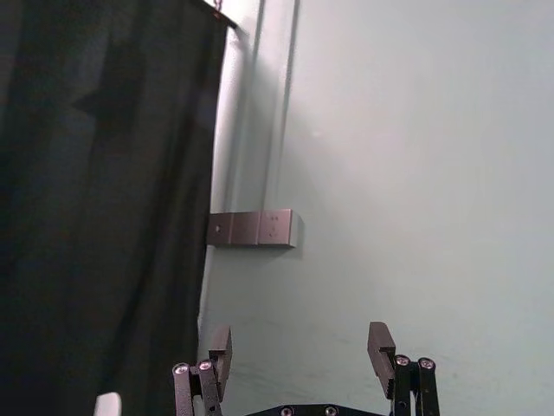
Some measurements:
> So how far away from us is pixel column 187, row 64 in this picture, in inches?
The camera is 38.6 inches from pixel column 187, row 64.
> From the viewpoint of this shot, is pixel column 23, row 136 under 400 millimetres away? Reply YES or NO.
NO
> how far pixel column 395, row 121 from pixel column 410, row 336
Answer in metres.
About 0.454 metres apart.
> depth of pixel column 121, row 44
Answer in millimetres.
Roughly 851 millimetres.
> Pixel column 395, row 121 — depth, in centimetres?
The depth is 76.1 centimetres.
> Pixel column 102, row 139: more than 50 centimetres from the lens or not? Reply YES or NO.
YES
